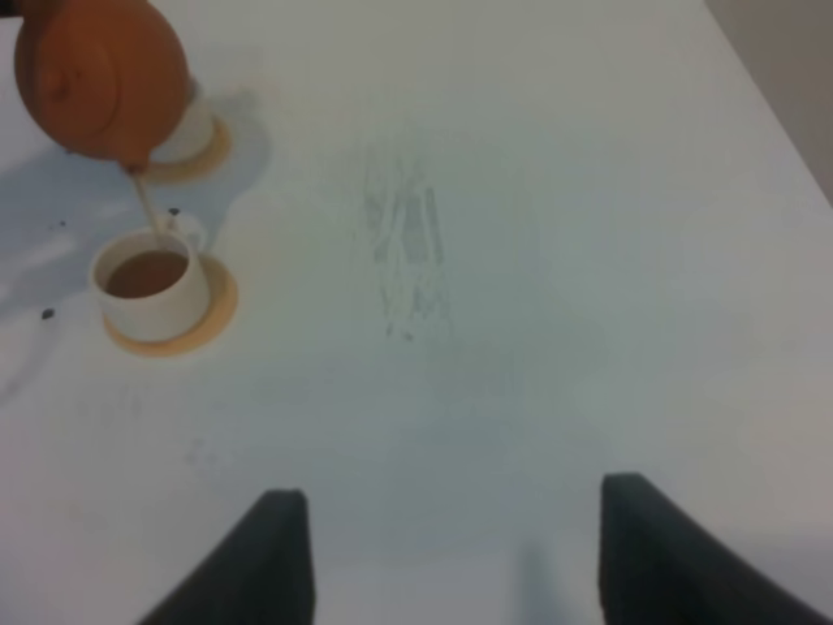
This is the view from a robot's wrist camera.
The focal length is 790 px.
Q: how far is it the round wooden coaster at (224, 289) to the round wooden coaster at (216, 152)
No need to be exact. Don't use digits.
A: twelve centimetres
